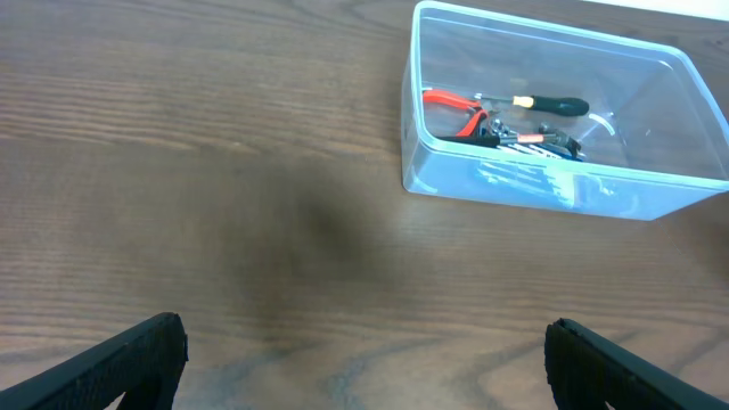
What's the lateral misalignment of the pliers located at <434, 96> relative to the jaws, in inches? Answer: 3.1 to the right
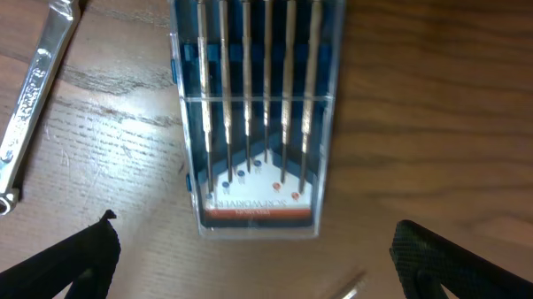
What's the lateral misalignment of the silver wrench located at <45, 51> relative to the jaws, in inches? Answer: 3.9 to the left
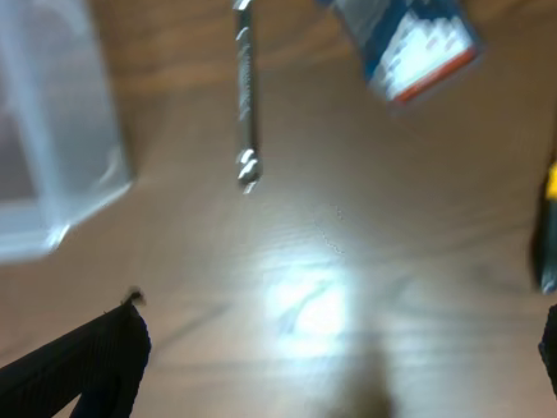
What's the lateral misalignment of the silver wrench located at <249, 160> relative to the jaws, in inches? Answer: 2.9 to the left
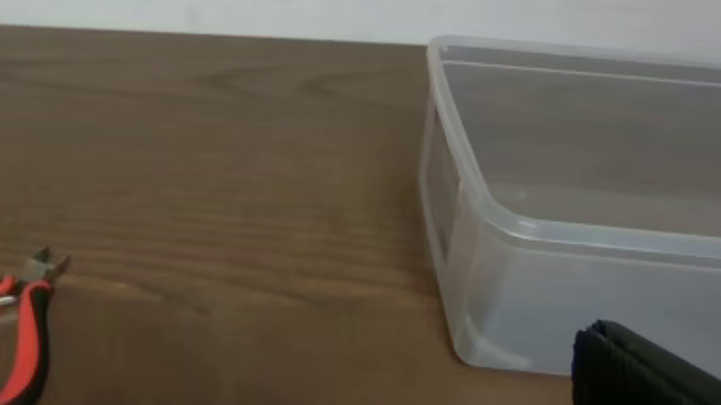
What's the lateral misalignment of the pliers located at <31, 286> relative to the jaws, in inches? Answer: 4.9 to the left
